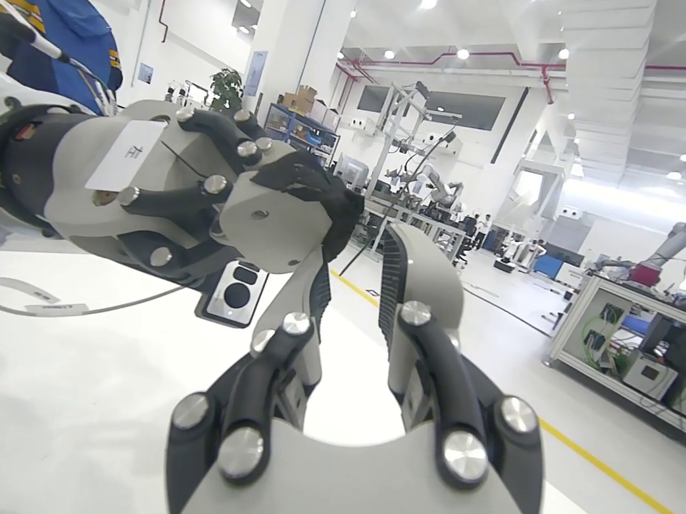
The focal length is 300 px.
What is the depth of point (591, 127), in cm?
555.0
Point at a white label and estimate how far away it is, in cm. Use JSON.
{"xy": [138, 137], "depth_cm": 12.9}
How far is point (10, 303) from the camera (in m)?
0.33
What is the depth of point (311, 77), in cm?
506.5
